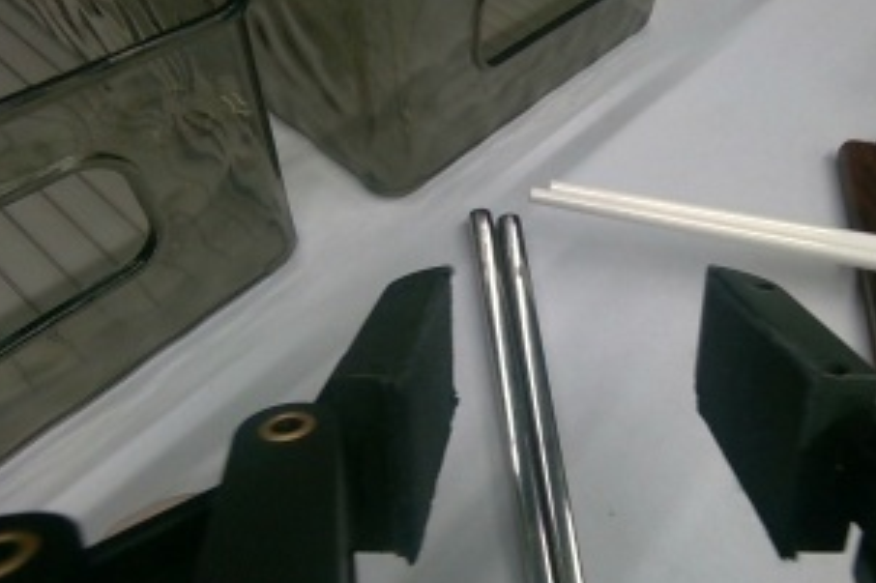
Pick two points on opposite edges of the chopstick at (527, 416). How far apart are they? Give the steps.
Physical span ≈ 1.3 cm
Edges: (505, 420), (553, 412)
Apparent span = √((553 - 505)² + (420 - 412)²) = 49 px
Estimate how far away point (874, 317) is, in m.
0.184
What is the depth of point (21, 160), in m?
0.103
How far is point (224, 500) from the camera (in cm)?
5.9
